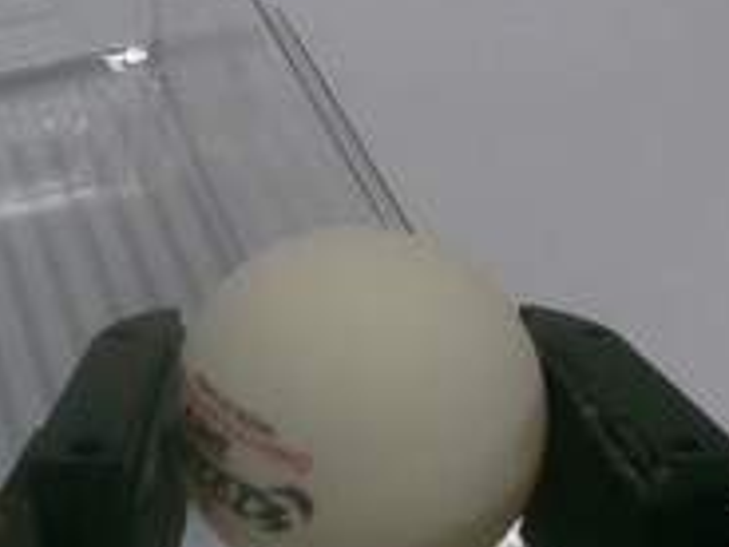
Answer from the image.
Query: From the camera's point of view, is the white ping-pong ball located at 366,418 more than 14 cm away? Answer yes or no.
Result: No.
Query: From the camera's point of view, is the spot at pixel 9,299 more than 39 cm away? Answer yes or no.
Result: No.
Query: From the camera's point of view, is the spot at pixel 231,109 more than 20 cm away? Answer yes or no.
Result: Yes.
